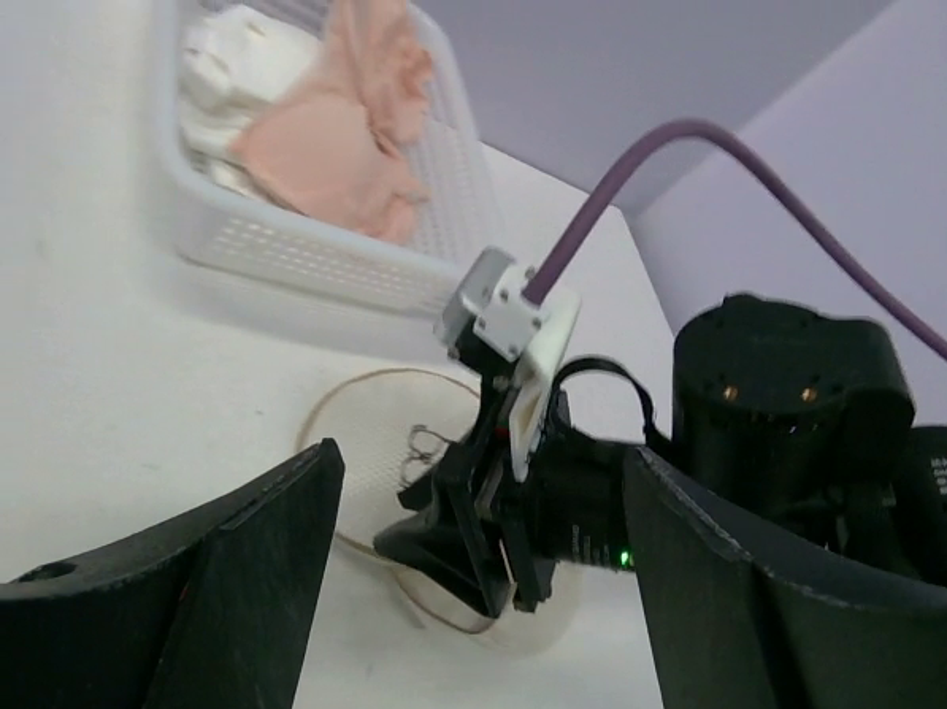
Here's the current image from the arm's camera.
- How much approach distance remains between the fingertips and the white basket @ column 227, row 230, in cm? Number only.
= 24.0
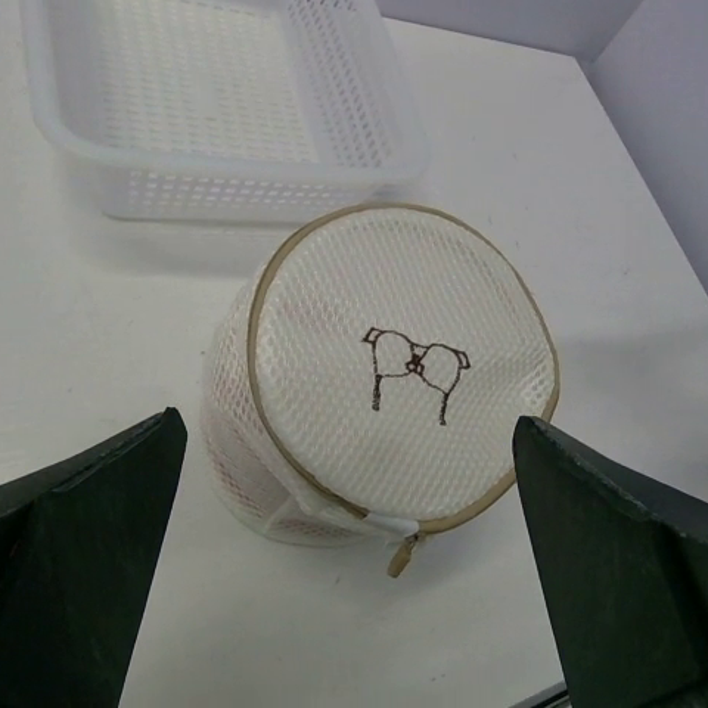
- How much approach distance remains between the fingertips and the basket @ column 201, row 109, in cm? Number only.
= 40.4
